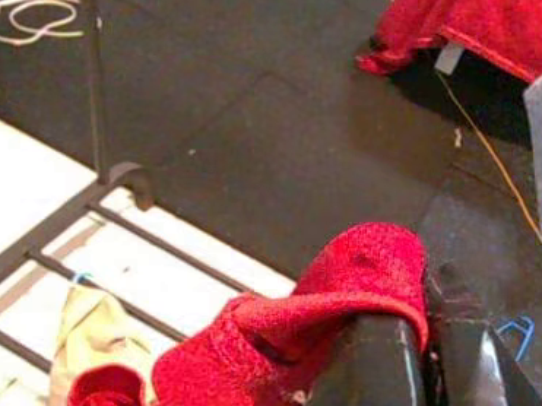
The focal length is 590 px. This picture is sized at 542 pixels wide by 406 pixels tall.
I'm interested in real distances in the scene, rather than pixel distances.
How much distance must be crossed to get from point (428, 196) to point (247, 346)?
1047 millimetres

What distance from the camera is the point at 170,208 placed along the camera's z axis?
101.0 centimetres

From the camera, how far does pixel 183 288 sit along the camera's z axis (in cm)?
91.5

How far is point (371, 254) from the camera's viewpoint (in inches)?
3.50

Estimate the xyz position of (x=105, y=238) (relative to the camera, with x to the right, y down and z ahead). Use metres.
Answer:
(-0.252, 0.056, 0.962)

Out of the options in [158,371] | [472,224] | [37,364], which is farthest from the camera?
[472,224]

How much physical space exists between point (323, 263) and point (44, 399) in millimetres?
806

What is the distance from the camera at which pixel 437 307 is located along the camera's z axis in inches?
3.28

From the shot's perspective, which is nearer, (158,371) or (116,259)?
(158,371)

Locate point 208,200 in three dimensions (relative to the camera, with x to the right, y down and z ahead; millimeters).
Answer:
(-103, -3, 1025)

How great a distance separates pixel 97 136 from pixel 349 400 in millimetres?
787

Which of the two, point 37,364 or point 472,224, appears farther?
point 472,224

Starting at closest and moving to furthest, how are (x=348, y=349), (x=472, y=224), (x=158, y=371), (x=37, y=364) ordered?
(x=348, y=349)
(x=158, y=371)
(x=37, y=364)
(x=472, y=224)

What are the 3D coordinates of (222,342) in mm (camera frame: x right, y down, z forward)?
(-7, 21, 91)

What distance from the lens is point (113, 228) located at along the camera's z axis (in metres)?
0.975

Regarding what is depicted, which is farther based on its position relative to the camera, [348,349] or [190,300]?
[190,300]

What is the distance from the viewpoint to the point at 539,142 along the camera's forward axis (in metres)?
0.306

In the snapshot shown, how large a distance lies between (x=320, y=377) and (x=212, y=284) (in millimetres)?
857

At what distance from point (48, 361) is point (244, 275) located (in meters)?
0.302

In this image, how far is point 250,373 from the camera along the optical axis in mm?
92

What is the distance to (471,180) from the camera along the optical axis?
1142mm

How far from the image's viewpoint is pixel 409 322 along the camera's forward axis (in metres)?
0.079

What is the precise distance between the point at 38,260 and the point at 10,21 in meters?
0.672
